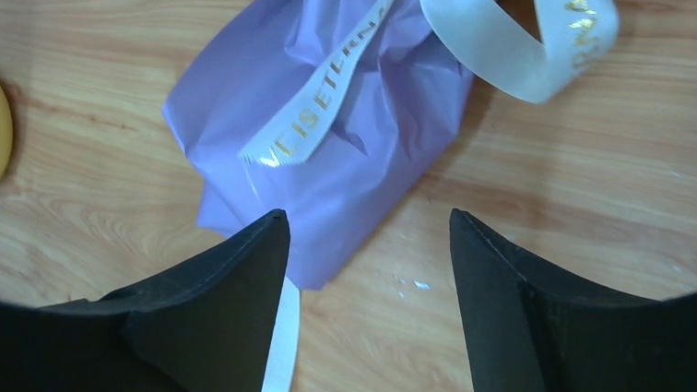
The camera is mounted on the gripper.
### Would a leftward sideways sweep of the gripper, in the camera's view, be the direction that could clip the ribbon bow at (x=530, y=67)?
no

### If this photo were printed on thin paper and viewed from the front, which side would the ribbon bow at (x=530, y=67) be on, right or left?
right

